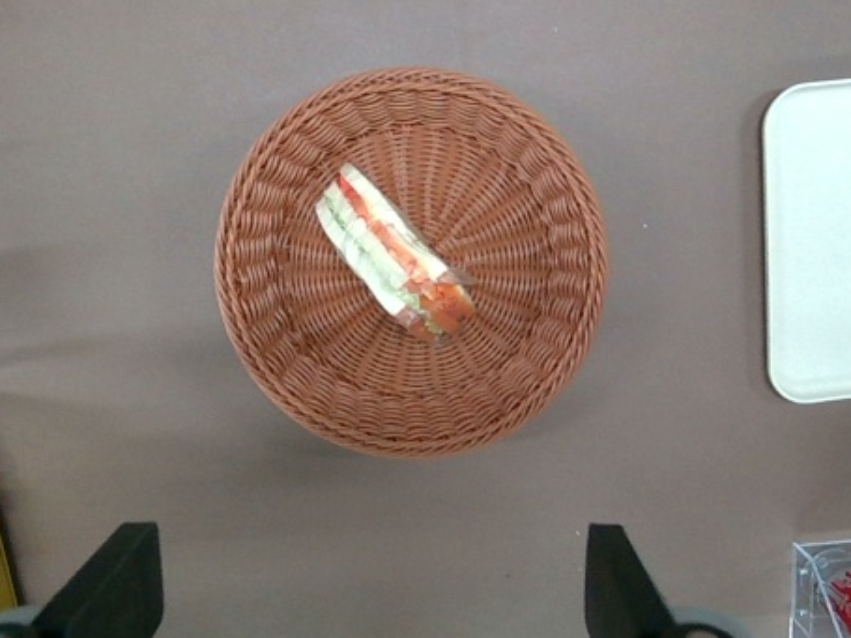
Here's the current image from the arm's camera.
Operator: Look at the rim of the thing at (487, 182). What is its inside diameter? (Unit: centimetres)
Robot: 27
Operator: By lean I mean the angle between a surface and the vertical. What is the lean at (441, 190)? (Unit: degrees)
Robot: 87
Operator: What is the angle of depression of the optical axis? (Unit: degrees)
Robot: 79
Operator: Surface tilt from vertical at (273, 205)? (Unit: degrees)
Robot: 36
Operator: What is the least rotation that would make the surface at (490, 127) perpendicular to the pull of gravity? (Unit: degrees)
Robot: 61
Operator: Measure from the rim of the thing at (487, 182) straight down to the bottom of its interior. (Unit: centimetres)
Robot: 5
